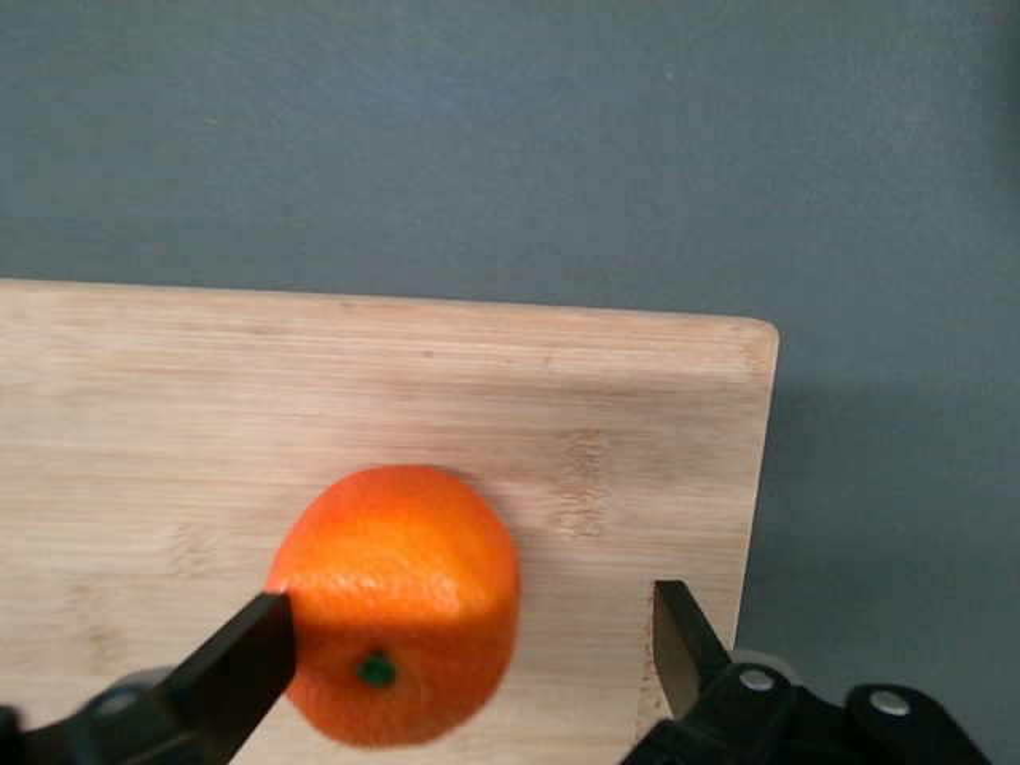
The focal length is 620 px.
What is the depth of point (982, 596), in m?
0.217
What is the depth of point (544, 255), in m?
0.190
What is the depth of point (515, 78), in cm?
17.9
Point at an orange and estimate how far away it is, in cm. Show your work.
Position in the image: (399, 572)
Endpoints: (293, 625), (518, 581)
Span in the image = sqrt((518 - 293)^2 + (625 - 581)^2) = 229 px
Real span ≈ 5.7 cm
Depth = focal length * real span / span in the image = 620 * 5.7 / 229 = 15.4 cm
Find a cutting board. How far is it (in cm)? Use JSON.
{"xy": [176, 421], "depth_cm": 18.8}
